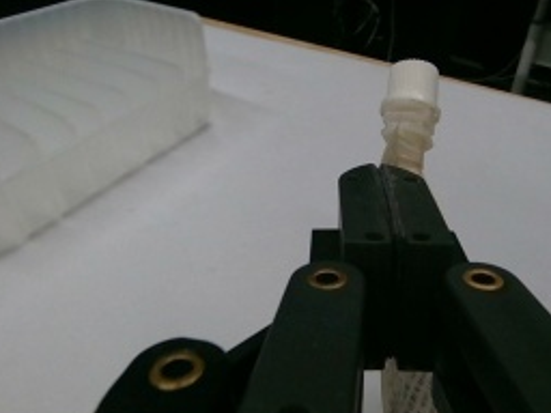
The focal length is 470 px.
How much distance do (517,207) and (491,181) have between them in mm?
33

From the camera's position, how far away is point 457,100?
446 millimetres

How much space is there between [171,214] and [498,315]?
0.296 metres

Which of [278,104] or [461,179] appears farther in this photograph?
[278,104]

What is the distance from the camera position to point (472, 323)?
0.200ft

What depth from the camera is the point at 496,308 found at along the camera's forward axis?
6.3 centimetres

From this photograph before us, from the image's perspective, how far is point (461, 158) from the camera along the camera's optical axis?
370 mm

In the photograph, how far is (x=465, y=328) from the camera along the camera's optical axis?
63 millimetres

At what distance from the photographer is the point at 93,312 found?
10.90 inches

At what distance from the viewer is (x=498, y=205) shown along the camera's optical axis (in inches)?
12.69

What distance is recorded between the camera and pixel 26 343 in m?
0.265

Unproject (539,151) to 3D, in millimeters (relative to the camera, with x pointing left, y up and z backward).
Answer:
(-225, 47, -371)

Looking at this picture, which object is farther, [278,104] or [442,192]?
[278,104]

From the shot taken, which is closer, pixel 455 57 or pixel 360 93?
pixel 360 93

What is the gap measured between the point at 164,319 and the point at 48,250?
0.102m

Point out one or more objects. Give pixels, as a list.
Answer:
- translucent ribbed bin (44, 112)
- flat white spouted sauce pouch (410, 108)

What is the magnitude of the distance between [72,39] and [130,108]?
5.50 inches

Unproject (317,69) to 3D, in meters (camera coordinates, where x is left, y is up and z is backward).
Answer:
(-0.048, 0.153, -0.516)
